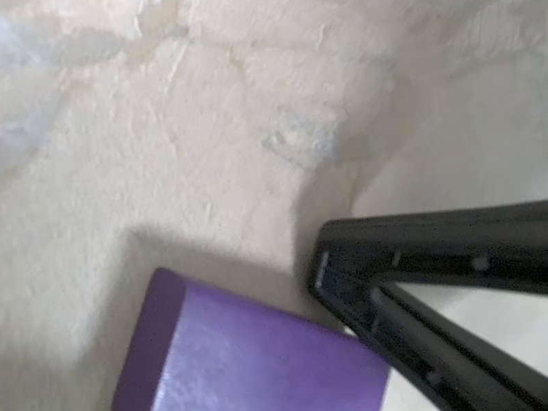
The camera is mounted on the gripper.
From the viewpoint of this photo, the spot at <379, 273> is 114 mm away.
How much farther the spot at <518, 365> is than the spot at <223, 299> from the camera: 29 mm.
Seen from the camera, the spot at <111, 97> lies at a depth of 82 mm.
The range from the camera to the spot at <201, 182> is 95 mm.
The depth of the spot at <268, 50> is 105 mm.
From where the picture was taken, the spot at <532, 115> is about 177 mm away.
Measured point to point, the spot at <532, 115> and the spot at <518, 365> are 91 mm apart.
